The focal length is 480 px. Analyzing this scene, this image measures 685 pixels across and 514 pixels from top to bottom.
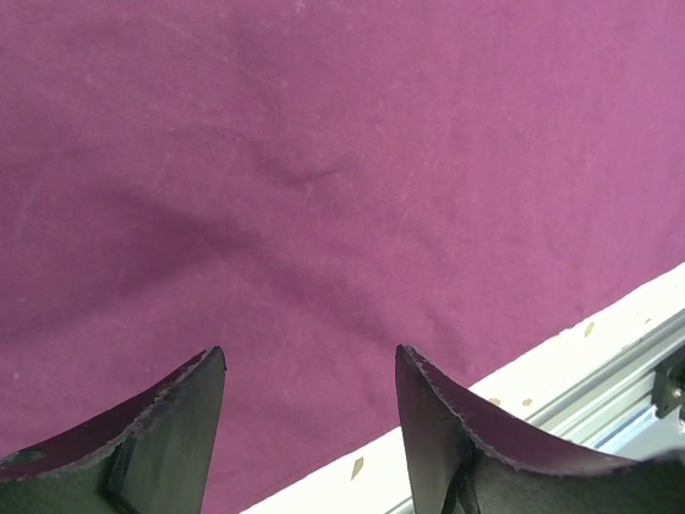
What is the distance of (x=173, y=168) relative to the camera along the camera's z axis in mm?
177

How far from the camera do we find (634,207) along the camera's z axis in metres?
0.340

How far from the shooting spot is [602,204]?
320mm

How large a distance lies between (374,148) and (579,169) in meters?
0.152

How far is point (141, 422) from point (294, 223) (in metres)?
0.133

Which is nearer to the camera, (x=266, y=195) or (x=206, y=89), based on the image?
(x=206, y=89)

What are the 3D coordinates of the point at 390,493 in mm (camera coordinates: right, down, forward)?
(32, 158, 312)

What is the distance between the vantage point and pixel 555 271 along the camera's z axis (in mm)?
317

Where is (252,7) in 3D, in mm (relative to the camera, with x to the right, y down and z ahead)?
(-33, -90, 174)

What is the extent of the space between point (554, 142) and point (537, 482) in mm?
264

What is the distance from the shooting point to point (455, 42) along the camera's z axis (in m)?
0.222

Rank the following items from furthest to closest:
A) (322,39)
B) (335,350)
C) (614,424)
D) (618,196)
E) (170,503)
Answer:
(614,424)
(618,196)
(335,350)
(322,39)
(170,503)

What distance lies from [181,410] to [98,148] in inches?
4.17

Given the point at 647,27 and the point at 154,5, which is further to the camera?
the point at 647,27

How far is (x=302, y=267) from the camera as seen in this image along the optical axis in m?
0.219

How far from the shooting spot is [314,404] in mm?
248

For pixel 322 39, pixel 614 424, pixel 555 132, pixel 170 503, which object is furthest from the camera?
pixel 614 424

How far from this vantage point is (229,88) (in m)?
0.179

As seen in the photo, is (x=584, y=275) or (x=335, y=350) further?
(x=584, y=275)

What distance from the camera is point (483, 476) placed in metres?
0.066

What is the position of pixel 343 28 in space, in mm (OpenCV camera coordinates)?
(0, -91, 193)

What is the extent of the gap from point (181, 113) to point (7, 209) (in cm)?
6.6

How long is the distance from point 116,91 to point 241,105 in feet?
0.144
